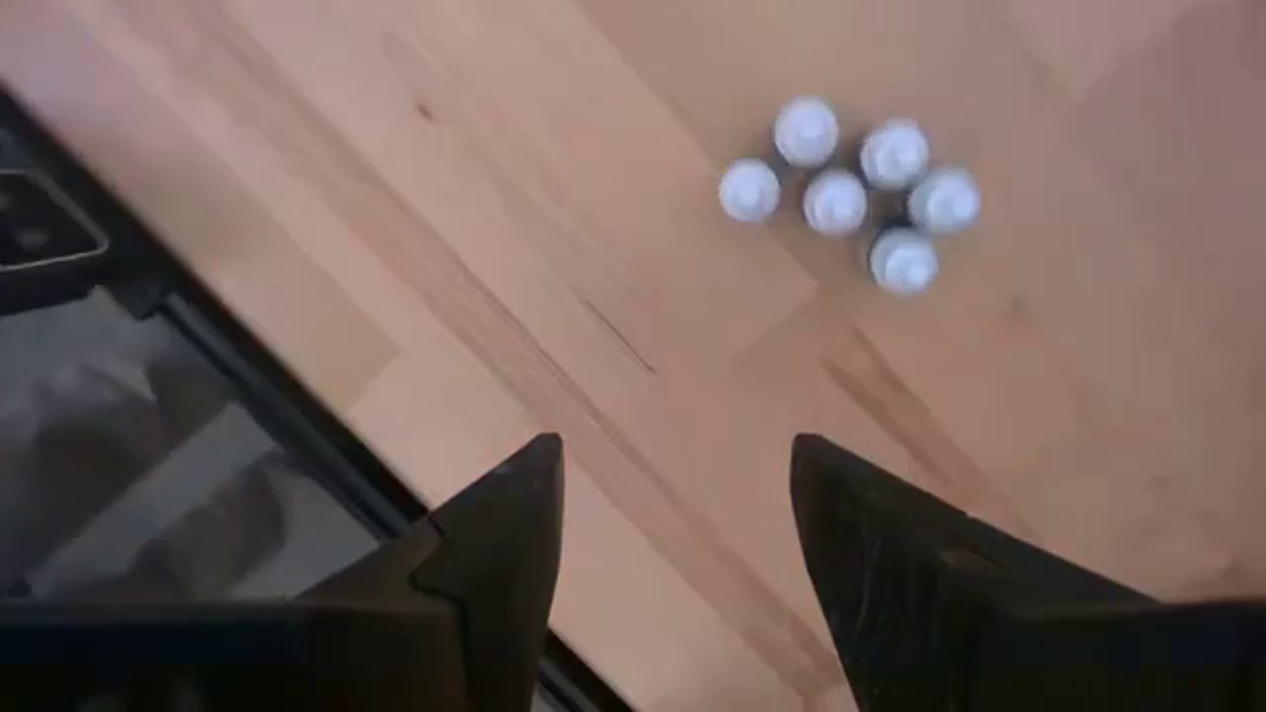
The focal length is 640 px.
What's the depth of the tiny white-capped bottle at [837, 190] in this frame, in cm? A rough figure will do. 18
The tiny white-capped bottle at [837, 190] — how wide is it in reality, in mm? 17
